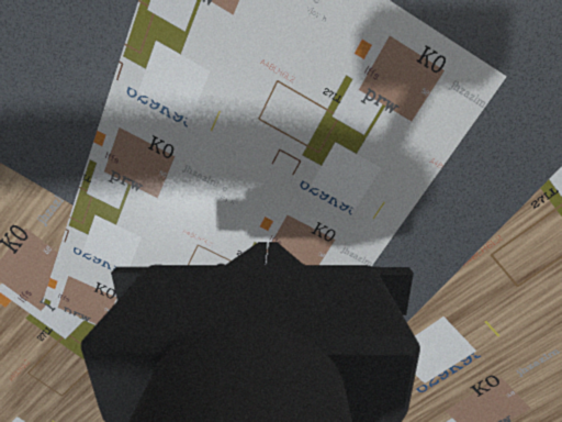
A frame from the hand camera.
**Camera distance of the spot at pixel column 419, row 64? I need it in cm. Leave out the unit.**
16.7

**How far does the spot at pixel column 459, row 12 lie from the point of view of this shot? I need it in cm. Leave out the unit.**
15.9

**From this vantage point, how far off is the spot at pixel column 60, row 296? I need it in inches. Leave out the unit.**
8.8

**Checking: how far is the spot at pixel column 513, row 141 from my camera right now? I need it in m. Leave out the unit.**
0.179

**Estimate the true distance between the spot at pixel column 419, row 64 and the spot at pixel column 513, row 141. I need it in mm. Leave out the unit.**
79

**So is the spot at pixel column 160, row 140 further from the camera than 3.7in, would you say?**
yes

